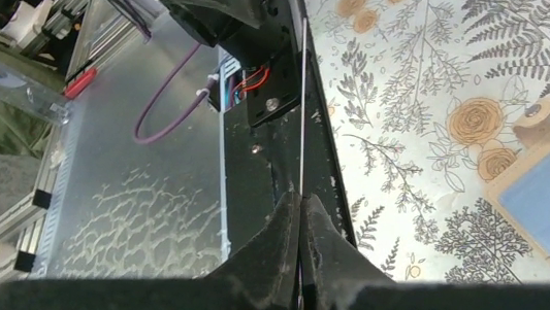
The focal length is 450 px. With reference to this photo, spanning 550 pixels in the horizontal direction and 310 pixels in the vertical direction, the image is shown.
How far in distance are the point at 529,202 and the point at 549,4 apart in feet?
0.522

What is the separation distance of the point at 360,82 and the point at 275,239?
0.329m

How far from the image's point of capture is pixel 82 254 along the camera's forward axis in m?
0.597

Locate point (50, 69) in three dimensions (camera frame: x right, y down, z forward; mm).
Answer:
(-610, -234, 1245)

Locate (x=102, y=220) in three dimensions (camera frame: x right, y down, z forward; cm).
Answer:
(-22.5, 8.6, 60.1)

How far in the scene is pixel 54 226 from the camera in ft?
2.268

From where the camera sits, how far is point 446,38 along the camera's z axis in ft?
1.196

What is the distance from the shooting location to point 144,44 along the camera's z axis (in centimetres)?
78.6

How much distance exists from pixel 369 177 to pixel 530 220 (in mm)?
126

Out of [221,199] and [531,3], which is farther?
[221,199]

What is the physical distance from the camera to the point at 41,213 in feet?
2.394

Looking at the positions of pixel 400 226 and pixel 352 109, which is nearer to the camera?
pixel 400 226

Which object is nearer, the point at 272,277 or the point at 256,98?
the point at 272,277

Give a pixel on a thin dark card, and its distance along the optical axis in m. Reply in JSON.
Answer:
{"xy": [302, 100], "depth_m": 0.440}

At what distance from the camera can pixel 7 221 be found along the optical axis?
2.435 feet

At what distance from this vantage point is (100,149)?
70.6 cm

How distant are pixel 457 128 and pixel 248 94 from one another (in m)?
0.246

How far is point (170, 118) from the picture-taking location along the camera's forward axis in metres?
0.607
